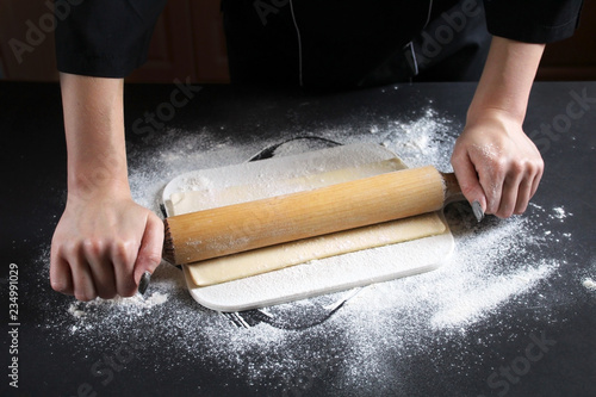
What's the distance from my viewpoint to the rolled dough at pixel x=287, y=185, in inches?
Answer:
It's 34.3in away.
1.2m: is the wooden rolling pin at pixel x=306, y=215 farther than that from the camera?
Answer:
nope
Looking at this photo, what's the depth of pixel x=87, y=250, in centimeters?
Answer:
Pixel x=87, y=250 sits about 72.4cm away.
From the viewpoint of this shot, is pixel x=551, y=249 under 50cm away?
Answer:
nope
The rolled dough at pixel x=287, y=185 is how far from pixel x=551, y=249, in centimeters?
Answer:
They're about 26.4cm apart.
